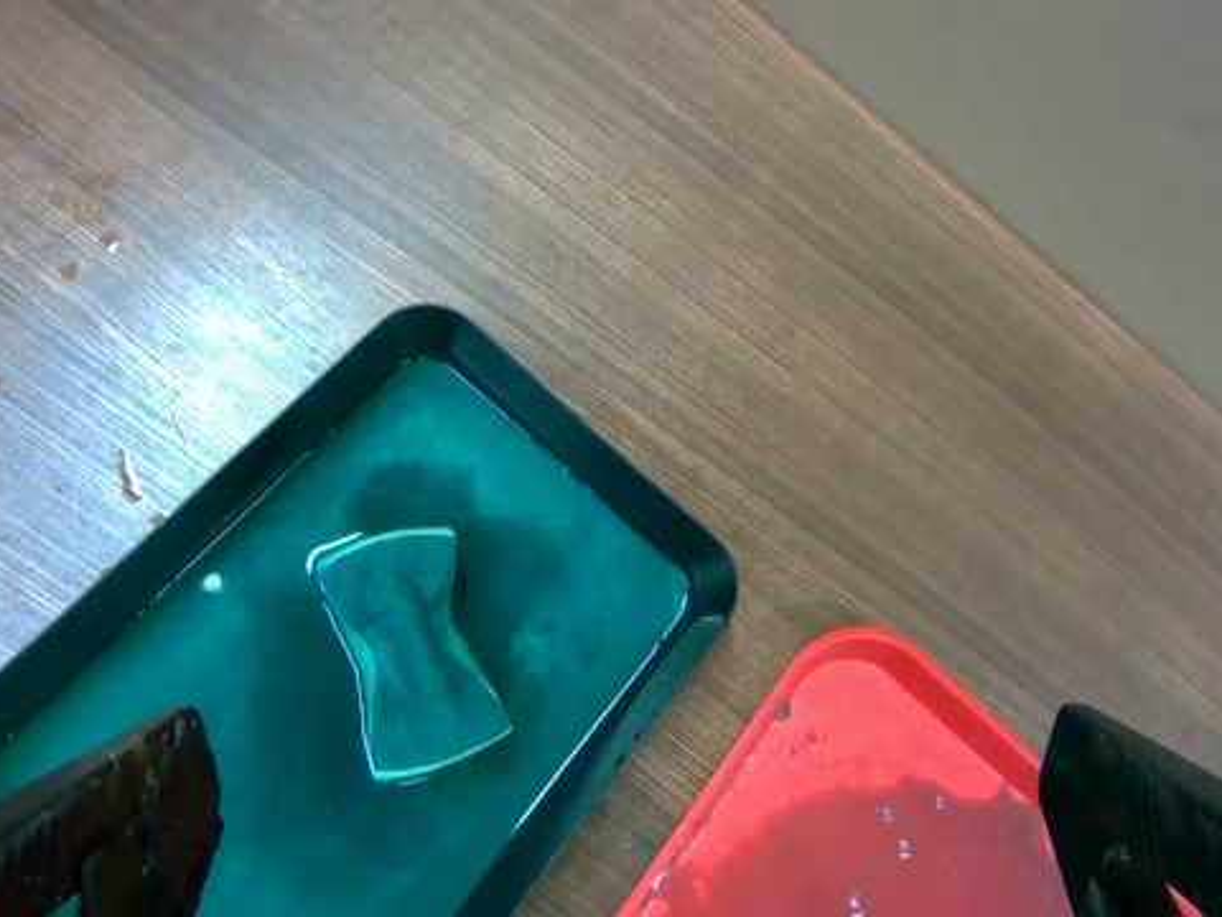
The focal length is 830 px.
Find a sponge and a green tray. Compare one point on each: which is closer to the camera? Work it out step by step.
Sponge: at (408, 648), depth ≈ 31.2 cm
Green tray: at (568, 599), depth ≈ 36.1 cm
Depths: 31.2 < 36.1
Closer to the camera: sponge
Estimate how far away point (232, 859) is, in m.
0.304
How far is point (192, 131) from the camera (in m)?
0.377
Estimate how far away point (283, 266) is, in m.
0.371
